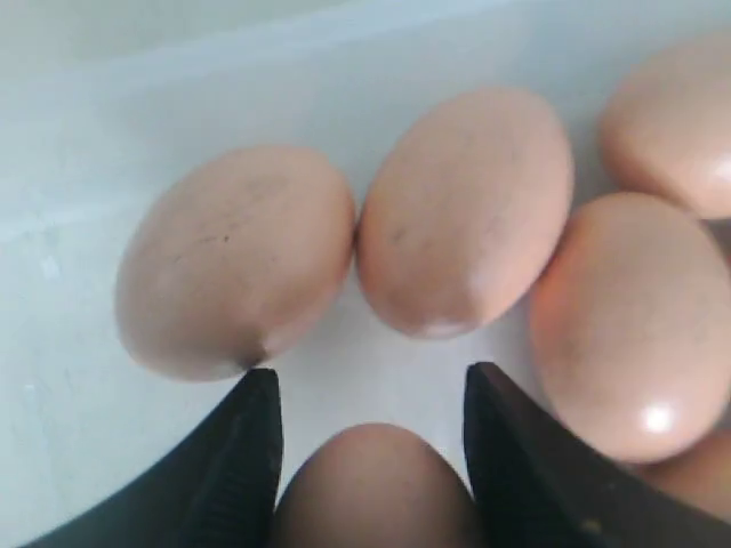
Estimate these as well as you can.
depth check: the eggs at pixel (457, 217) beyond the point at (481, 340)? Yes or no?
no
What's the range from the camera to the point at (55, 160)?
approx. 15.8 centimetres
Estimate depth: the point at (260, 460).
approx. 9.8 centimetres
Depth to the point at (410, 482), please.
approx. 7.4 centimetres
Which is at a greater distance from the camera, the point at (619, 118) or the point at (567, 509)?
the point at (619, 118)
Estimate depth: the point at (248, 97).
approx. 16.2 centimetres
